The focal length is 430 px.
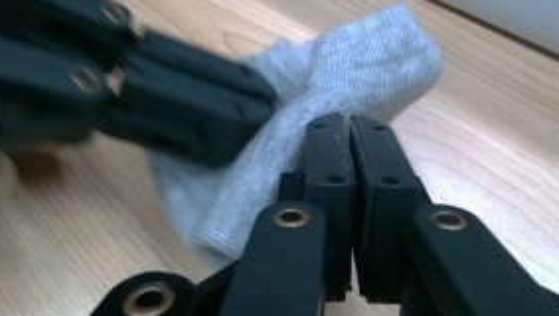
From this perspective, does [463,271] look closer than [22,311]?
Yes

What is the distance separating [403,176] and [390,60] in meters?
0.032

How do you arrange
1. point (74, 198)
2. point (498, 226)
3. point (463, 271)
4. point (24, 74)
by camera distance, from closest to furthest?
point (463, 271) < point (24, 74) < point (498, 226) < point (74, 198)

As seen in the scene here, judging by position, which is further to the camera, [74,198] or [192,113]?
[74,198]

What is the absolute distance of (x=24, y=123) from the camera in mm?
91

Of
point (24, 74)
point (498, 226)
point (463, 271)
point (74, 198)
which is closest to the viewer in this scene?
point (463, 271)

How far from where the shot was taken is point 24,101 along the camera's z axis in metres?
0.093

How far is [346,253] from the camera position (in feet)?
0.250

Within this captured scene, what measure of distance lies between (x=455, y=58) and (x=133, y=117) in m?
0.123

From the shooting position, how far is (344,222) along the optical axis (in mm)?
75

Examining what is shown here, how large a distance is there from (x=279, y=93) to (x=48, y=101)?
0.169ft

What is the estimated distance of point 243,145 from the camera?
0.101m

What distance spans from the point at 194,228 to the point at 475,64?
12.4 cm

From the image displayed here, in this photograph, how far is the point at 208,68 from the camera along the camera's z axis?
0.325 feet

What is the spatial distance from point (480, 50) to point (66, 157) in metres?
0.164

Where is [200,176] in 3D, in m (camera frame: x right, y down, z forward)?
(-0.019, 0.004, 0.106)

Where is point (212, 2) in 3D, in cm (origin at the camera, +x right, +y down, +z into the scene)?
(-3.1, -7.2, 19.9)

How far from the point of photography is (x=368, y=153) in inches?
3.16

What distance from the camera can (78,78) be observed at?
0.100m

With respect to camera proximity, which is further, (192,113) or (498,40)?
(498,40)

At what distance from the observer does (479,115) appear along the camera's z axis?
0.488 ft

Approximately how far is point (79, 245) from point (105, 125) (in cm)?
5.7

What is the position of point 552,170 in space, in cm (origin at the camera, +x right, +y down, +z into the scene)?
(8.9, 0.4, 13.5)
